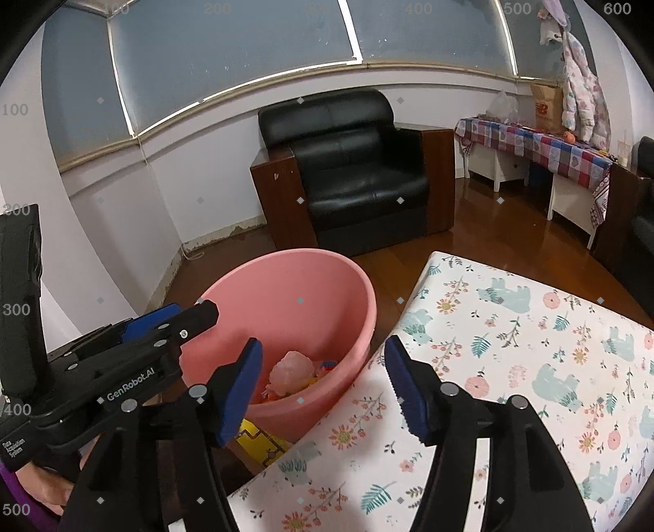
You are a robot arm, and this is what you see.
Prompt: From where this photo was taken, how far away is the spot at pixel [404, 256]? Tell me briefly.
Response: The depth is 1127 millimetres.

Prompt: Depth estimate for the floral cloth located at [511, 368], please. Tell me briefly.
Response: Close to 174 millimetres.

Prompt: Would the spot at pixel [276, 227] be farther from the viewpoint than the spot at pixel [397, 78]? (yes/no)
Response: no

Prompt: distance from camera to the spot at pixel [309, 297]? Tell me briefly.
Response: Close to 357 millimetres.

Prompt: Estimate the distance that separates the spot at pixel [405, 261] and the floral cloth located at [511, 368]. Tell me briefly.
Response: They're about 954 millimetres apart.

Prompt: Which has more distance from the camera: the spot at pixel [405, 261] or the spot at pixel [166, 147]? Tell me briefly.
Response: That would be the spot at pixel [166, 147].

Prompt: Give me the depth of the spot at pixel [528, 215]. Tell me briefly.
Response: I'd estimate 1185 millimetres.

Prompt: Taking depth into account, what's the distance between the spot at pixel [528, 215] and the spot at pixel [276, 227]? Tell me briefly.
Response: approx 1517 millimetres

